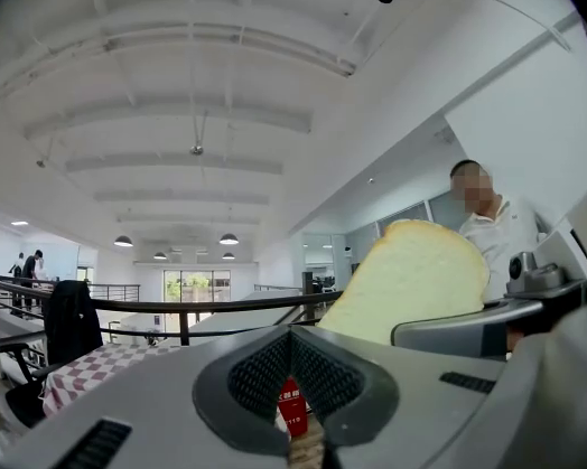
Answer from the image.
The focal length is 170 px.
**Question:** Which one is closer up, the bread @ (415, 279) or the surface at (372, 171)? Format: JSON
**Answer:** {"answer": "bread @ (415, 279)"}

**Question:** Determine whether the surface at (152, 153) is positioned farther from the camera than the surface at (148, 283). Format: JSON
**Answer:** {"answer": false}

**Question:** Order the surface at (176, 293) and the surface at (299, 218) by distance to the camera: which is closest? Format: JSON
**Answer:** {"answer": "surface at (299, 218)"}

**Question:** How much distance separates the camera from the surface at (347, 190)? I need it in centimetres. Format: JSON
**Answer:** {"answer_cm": 199}

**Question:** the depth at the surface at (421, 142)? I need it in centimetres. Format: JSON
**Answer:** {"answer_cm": 119}

